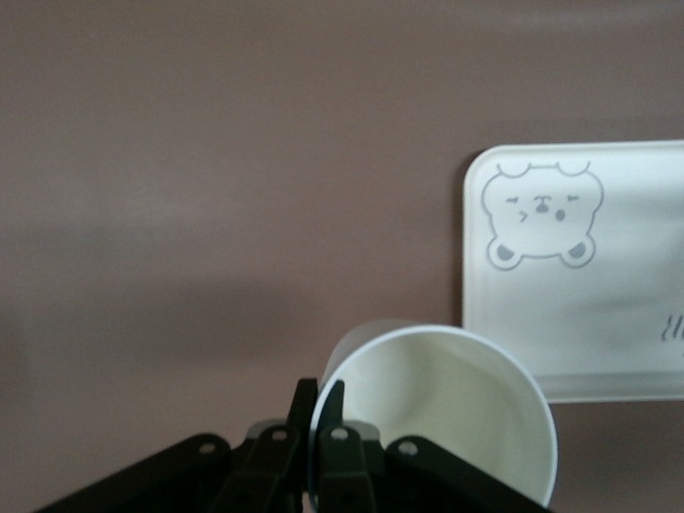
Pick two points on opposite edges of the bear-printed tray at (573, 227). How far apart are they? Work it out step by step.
Actual size ≈ 22.3 cm
Edge pixels: (573, 144), (573, 401)
Size in the image = 401 - 144 = 257 px
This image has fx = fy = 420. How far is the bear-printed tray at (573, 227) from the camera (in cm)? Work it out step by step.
Distance from the camera = focal length * actual size / size in the image = 420 * 22.3 / 257 = 36.4 cm
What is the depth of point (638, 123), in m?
0.341
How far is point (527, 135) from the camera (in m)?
0.343
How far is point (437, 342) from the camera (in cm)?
20.8
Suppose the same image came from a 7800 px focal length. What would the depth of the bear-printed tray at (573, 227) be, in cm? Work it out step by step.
Distance from the camera = focal length * actual size / size in the image = 7800 * 22.3 / 257 = 676.8 cm
